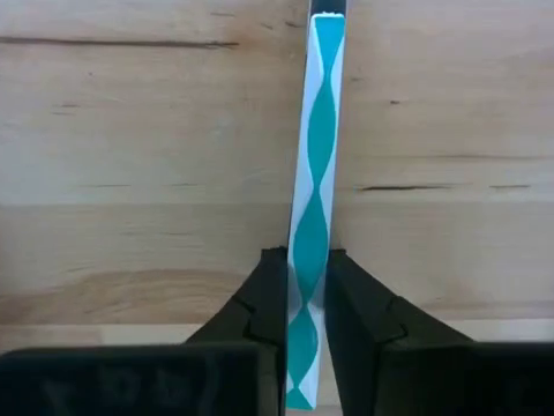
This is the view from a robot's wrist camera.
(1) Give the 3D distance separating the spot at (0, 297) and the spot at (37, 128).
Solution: 51 mm
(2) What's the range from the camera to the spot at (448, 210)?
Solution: 98 mm
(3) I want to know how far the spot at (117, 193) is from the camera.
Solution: 87 mm
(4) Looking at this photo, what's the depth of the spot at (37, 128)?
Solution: 78 mm
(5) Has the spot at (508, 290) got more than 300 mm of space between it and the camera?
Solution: no
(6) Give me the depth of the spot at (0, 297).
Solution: 99 mm
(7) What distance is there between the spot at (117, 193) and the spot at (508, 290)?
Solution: 115 mm
